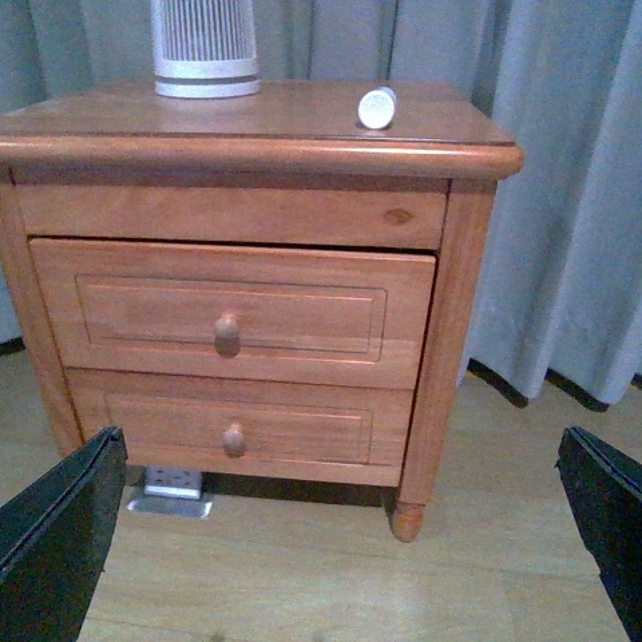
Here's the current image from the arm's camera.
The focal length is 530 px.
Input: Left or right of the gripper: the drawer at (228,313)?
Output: Left
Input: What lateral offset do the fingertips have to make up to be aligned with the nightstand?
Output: Right: 132 millimeters
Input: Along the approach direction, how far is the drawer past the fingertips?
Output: 371 millimeters
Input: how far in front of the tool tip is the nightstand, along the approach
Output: 355 millimeters
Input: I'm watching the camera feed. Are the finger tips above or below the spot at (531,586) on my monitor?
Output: Above
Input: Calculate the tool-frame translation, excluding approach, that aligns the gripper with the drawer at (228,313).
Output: Left: 74 millimeters and down: 174 millimeters
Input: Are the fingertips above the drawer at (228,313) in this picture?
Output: No
